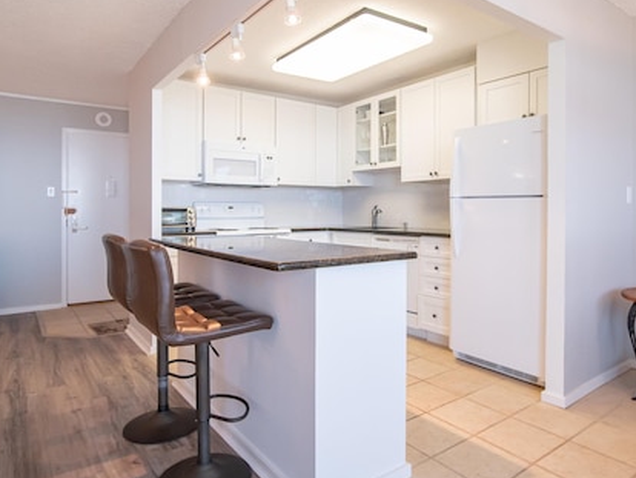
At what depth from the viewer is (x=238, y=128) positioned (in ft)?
14.3

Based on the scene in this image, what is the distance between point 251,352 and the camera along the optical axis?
6.71 ft

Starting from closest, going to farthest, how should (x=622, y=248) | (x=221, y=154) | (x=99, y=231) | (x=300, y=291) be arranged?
(x=300, y=291)
(x=622, y=248)
(x=221, y=154)
(x=99, y=231)

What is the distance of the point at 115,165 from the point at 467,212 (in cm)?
419

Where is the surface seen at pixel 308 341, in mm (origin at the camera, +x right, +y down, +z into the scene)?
(-30, 363, 1635)

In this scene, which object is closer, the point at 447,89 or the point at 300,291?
the point at 300,291

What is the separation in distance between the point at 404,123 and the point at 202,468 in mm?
3182

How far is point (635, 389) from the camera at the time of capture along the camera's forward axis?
2660 mm

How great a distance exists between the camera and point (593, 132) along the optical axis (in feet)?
8.39

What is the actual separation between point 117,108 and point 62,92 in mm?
659

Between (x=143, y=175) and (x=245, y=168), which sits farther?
(x=245, y=168)

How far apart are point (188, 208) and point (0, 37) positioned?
1.93 meters

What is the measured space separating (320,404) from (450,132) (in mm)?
2738

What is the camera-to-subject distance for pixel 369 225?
5.01 metres

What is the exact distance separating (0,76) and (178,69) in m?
2.34

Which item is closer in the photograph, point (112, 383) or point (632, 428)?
point (632, 428)

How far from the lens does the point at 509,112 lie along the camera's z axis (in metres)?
3.06

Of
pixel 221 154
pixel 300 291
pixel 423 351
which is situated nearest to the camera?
pixel 300 291

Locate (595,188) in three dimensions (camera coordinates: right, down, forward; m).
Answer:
(1.67, -0.31, 2.59)

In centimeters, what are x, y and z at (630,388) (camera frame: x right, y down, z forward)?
(191, 90, 269)

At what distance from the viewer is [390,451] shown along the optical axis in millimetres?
1838

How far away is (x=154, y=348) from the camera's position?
11.9 feet

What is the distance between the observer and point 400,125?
161 inches
